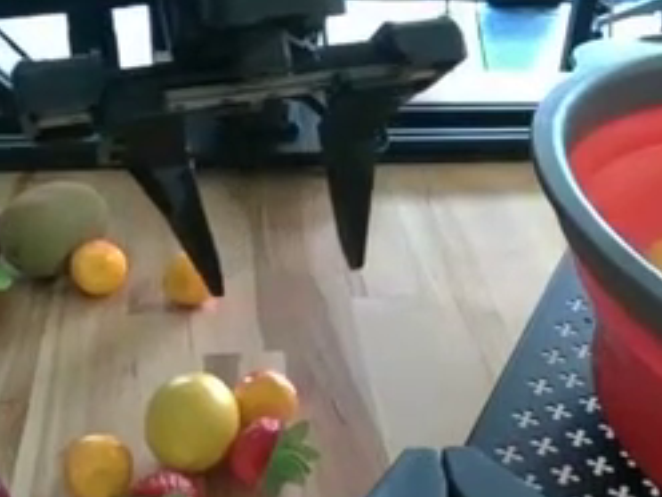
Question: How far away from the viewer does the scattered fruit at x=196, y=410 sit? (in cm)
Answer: 39.1 cm, roughly.

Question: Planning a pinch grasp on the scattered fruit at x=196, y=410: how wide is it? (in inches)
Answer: Somewhere near 1.7 in.

